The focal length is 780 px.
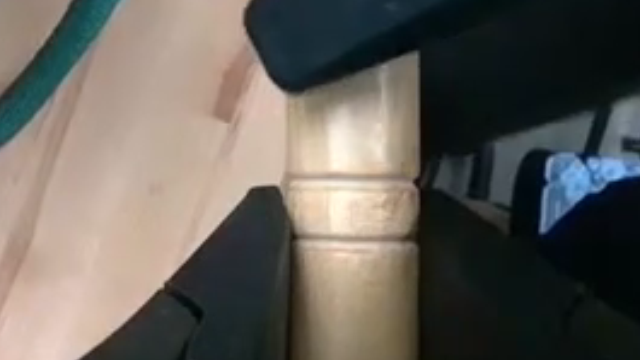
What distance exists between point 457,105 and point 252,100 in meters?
0.29

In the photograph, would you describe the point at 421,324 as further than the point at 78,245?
No

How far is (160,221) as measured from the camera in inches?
15.13

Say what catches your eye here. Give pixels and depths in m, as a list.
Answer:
- green loop handle (15,22): 0.318 m
- wooden tool handle (353,119): 0.096 m

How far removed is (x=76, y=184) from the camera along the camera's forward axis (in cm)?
35.2

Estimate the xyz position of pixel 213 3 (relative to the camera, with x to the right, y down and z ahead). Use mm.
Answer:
(-52, -87, 377)

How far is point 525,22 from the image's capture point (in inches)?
4.71

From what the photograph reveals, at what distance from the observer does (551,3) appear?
4.70 inches

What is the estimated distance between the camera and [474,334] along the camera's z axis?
3.16 inches

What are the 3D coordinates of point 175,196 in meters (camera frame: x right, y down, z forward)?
(-0.072, 0.008, 0.386)

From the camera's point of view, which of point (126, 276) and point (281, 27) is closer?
point (281, 27)

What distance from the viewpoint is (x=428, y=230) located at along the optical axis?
0.09 m

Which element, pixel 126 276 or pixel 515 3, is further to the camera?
pixel 126 276

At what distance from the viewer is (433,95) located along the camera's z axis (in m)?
0.12

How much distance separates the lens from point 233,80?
0.39 m

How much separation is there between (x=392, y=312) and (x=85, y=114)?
280mm

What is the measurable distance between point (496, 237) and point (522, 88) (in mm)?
37

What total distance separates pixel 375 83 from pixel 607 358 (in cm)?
4.5
